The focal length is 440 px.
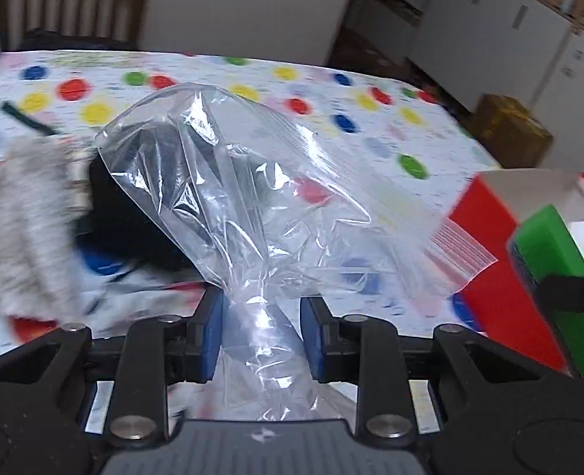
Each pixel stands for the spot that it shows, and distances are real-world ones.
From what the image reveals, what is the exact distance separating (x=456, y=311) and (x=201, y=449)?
406mm

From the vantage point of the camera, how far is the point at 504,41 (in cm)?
200.4

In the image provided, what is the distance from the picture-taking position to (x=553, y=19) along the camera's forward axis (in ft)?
5.616

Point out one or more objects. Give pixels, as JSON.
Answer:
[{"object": "clear plastic bag", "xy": [243, 189]}]

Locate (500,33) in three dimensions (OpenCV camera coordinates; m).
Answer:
(1.166, -1.079, 2.018)

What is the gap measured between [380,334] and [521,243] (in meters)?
0.164

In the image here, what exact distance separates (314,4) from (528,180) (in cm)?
113.1

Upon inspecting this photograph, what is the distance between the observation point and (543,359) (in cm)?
34.4

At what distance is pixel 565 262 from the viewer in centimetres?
20.6

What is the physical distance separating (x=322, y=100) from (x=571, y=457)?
63.5cm

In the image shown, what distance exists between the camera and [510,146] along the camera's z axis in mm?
1850

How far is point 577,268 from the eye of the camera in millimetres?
215

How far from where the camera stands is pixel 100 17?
1.027 m

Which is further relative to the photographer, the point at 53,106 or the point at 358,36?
the point at 358,36

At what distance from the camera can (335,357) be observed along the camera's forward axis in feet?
0.329

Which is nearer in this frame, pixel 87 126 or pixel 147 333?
pixel 147 333

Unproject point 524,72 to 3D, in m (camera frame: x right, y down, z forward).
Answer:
(1.240, -0.827, 1.954)
